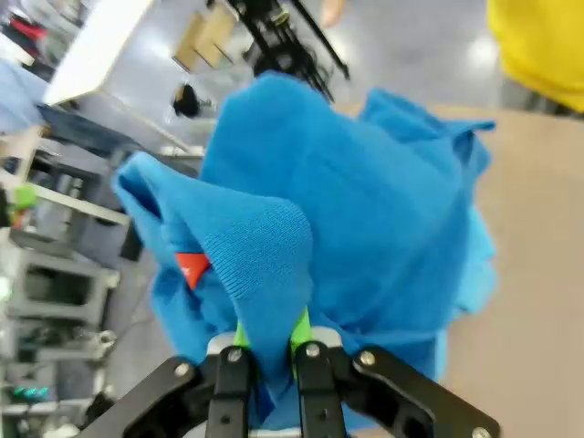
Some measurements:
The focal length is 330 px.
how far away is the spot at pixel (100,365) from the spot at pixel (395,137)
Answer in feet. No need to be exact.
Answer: 8
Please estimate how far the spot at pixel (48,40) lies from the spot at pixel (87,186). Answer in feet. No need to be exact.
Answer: 11
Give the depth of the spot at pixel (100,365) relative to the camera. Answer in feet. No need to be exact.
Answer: 6
